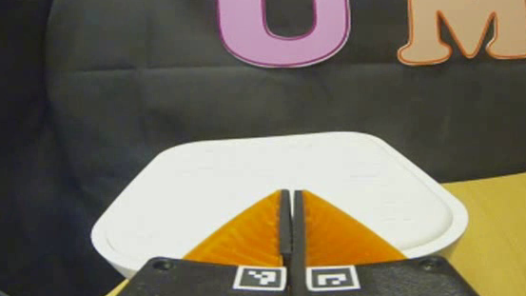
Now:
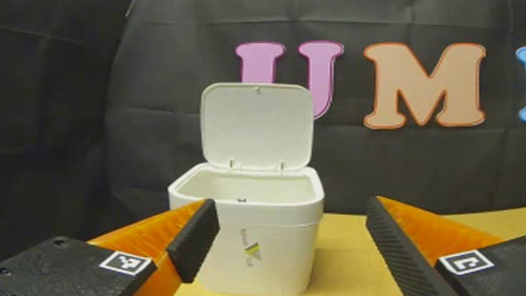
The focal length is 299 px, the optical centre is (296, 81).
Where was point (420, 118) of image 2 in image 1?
[468, 49]
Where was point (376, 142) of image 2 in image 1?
[414, 85]
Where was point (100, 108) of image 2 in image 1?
[45, 83]
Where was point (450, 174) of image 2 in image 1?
[502, 122]
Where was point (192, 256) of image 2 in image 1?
on the gripper
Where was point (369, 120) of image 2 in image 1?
[405, 53]
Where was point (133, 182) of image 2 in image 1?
[101, 170]
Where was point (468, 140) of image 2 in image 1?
[523, 78]
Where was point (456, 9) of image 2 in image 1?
out of view
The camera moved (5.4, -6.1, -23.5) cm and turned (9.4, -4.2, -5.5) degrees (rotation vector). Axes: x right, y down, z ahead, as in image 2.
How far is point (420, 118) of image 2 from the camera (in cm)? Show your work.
Match in image 1: (468, 49)
Lens distortion: too large to triangulate
Depth by eye ~ 75.2 cm
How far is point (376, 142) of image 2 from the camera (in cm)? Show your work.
Match in image 1: (414, 85)
Lens distortion: too large to triangulate
Depth by eye ~ 78.1 cm
